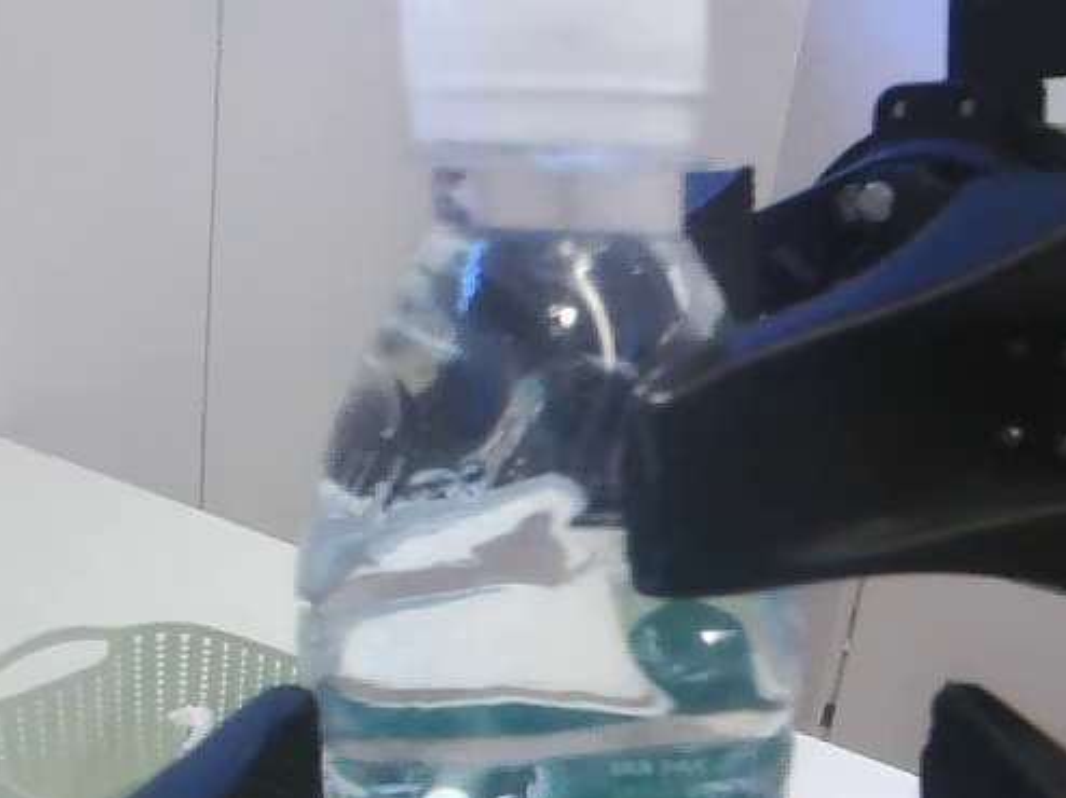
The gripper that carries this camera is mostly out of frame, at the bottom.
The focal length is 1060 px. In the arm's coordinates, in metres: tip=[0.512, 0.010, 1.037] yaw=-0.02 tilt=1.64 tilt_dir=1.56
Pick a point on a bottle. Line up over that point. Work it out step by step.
Bottle: pixel (551, 650)
Where the gripper would land: (624, 762)
Gap right in the image ≈ -0.011 m
Gap up in the image ≈ 0.000 m
Image right, in the arm's axes = (cos(yaw), sin(yaw)) = (cos(-0.02), sin(-0.02)) = (1.000, -0.020)
Image up, in the arm's axes = (-sin(yaw), cos(yaw)) = (0.020, 1.000)
Move = gap right * image right + gap up * image up = -0.011 * (1.000, -0.020) + 0.000 * (0.020, 1.000) = (-0.011, 0.000) m
New position = tip + move = (0.512, 0.010) + (-0.011, 0.000) = (0.501, 0.010) m
Distance to move = sqrt((-0.011)^2 + 0.000^2) = 0.011 m
Lined up before the move (within 0.02 m)? 0.011 < 0.02, so yes
